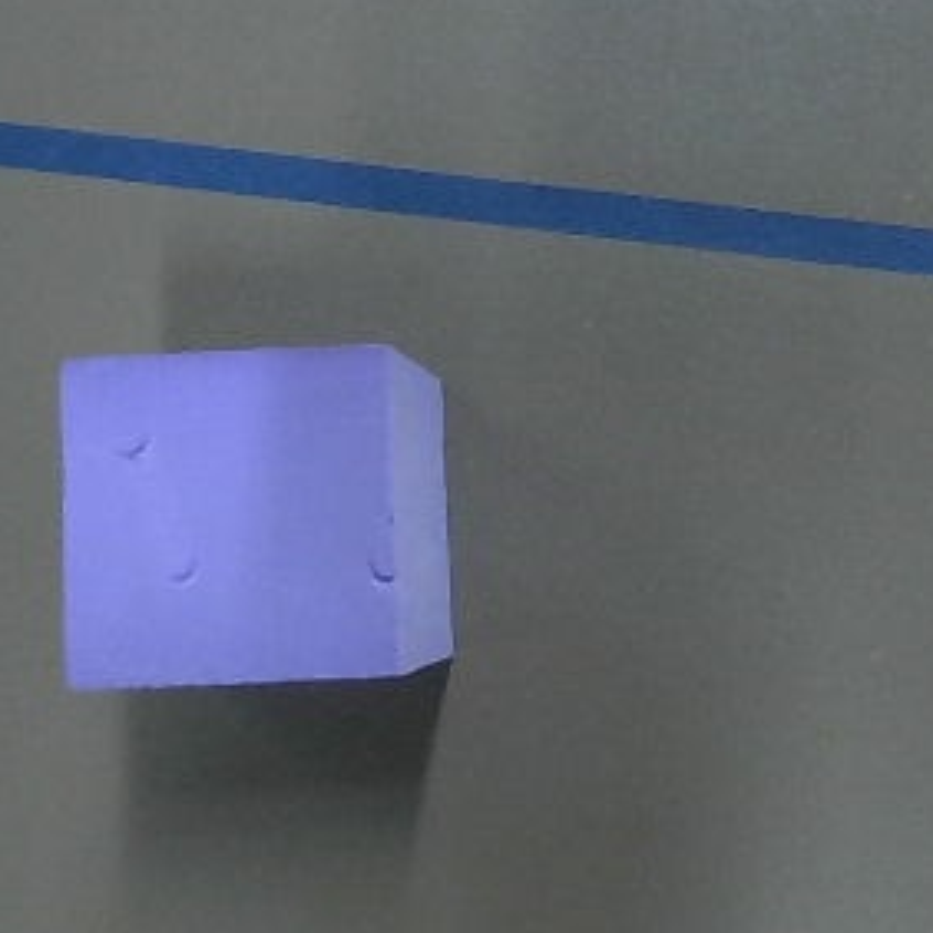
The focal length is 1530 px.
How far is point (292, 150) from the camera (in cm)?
34.1
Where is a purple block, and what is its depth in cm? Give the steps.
Position in the image: (249, 491)
Endpoints: (247, 353), (260, 680)
Size in the image = sqrt((260 - 247)^2 + (680 - 353)^2) = 327 px
True size ≈ 5.9 cm
Distance = focal length * true size / size in the image = 1530 * 5.9 / 327 = 27.6 cm
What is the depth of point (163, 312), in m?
0.34
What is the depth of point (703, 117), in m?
0.34
